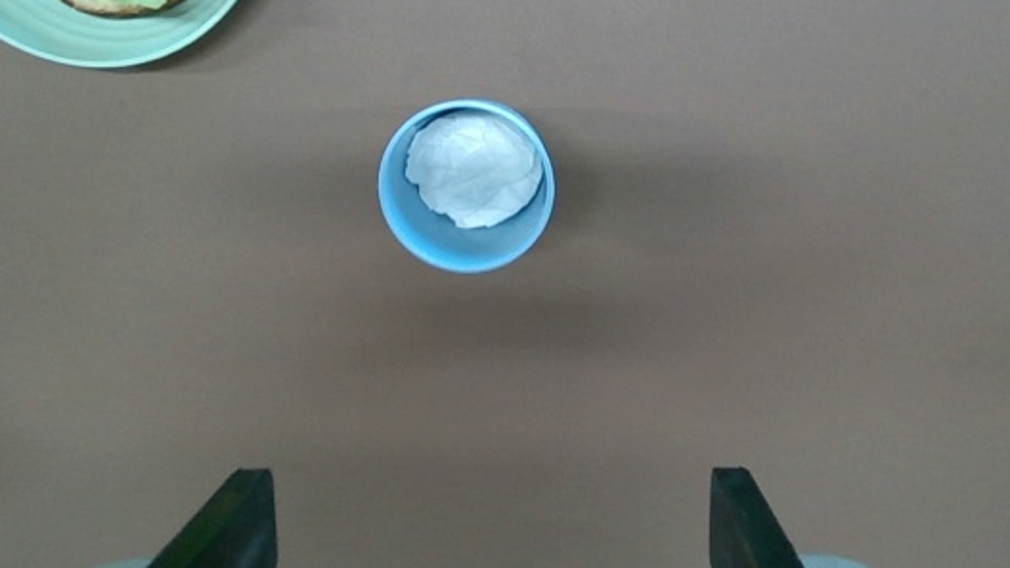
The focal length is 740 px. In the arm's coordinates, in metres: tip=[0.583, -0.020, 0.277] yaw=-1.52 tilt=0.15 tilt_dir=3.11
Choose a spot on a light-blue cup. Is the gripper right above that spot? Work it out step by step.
Light-blue cup: pixel (456, 249)
Spot straight below the gripper: (524, 241)
Offset right in the image: about -0.034 m
Offset up in the image: about -0.007 m
Image right, in the arm's axes = (cos(yaw), sin(yaw)) = (cos(-1.52), sin(-1.52)) = (0.051, -0.999)
Image up, in the arm's axes = (-sin(yaw), cos(yaw)) = (0.999, 0.051)
Move = offset right * image right + offset up * image up = -0.034 * (0.051, -0.999) + (-0.007) * (0.999, 0.051) = (-0.009, 0.034) m
Goal = tip + move = (0.583, -0.020) + (-0.009, 0.034) = (0.574, 0.014) m
Distance to move = sqrt((-0.009)^2 + 0.034^2) = 0.035 m
Lined up (within 0.02 m)? 0.035 >= 0.02, so no
